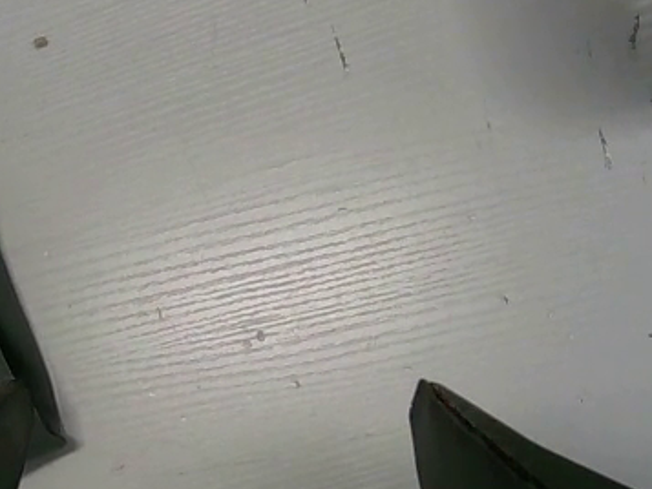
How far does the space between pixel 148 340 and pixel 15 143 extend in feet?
0.34

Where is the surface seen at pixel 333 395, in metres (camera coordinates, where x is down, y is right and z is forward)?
(0.056, 0.003, 0.264)

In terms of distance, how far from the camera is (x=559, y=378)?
259 mm

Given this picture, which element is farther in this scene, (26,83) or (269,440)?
(26,83)

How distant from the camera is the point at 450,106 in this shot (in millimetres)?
281

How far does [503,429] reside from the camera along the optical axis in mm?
118

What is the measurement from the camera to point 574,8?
28.5 centimetres

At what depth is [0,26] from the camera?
304 mm

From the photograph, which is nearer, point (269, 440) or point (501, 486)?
point (501, 486)

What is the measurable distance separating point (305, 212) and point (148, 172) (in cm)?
6.6

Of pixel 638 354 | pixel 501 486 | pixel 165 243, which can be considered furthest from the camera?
pixel 165 243

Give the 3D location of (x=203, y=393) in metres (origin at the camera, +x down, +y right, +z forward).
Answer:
(0.057, -0.047, 0.268)

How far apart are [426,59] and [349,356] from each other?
117mm

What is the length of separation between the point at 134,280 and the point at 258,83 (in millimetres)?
92

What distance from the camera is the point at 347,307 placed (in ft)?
0.89

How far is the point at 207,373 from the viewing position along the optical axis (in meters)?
0.27

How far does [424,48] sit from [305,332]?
0.386 ft

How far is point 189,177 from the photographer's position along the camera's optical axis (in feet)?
0.93

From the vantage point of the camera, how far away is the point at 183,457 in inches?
10.37

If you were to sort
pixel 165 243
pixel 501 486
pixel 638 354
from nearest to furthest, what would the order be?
pixel 501 486 < pixel 638 354 < pixel 165 243

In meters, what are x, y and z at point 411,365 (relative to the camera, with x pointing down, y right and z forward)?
(0.045, 0.031, 0.264)

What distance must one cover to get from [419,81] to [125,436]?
17.7 centimetres

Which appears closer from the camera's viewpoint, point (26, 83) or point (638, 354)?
point (638, 354)
